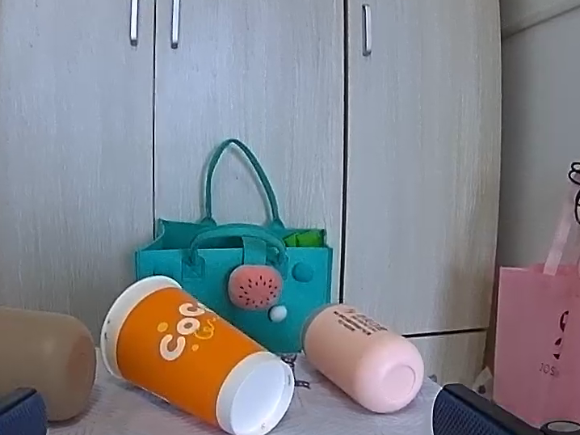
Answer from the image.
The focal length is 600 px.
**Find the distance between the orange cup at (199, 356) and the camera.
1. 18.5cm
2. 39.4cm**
2

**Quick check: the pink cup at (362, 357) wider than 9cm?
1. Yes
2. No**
2

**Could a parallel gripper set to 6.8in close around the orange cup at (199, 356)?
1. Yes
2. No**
1

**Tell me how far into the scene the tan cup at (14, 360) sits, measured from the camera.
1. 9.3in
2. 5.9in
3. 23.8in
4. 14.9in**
4

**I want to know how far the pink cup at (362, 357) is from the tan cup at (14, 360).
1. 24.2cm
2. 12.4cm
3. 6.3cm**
1

